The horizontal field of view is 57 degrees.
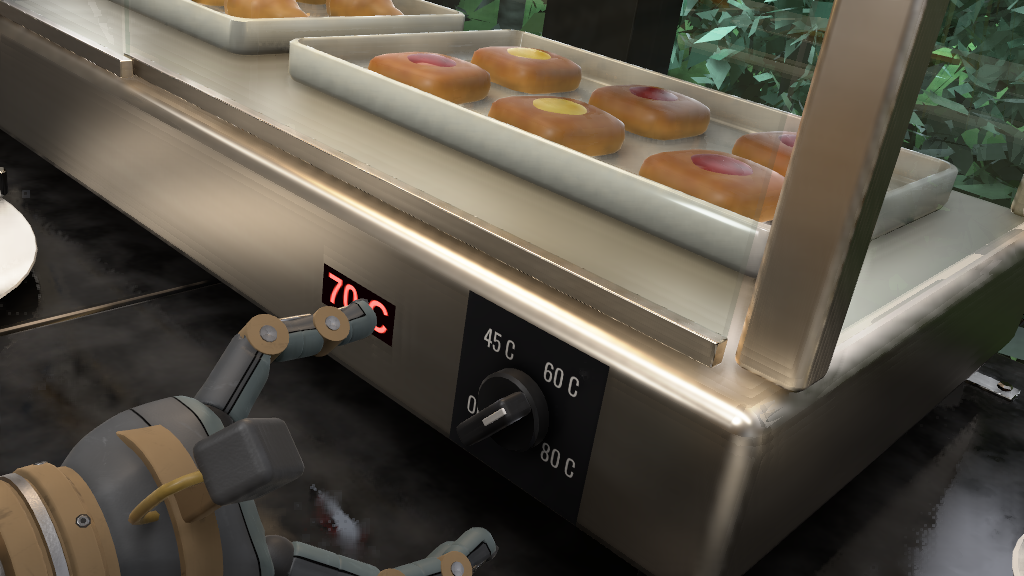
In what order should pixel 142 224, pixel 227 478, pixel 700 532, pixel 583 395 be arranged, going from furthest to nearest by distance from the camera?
pixel 142 224 → pixel 583 395 → pixel 700 532 → pixel 227 478

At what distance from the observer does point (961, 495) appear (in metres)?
0.554

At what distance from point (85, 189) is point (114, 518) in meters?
0.584

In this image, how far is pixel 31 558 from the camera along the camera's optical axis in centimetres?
25.0

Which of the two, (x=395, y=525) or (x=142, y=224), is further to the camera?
(x=142, y=224)

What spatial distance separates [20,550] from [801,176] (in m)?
0.281

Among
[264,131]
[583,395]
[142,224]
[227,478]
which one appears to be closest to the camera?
[227,478]

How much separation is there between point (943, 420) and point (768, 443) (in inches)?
13.05

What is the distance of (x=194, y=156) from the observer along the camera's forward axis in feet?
1.913

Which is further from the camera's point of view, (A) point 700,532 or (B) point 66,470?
(A) point 700,532

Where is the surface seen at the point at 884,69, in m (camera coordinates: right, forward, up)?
(0.127, 0.319, 0.074)

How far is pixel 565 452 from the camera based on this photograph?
0.419 metres

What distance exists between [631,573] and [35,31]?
597 mm

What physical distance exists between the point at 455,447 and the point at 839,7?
30.9 centimetres

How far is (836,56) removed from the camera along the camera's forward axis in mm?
329

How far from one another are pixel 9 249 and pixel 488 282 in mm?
383

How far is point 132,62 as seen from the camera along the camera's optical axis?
640 mm

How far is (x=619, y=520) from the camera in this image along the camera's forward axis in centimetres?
40.7

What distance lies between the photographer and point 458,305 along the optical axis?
17.60 inches

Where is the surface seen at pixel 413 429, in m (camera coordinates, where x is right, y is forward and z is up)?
(-0.056, 0.534, -0.081)

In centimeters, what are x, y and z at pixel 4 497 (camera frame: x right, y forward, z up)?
(-14.0, 25.8, -5.8)

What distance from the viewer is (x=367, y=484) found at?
1.586 ft

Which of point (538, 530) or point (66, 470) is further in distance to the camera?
point (538, 530)
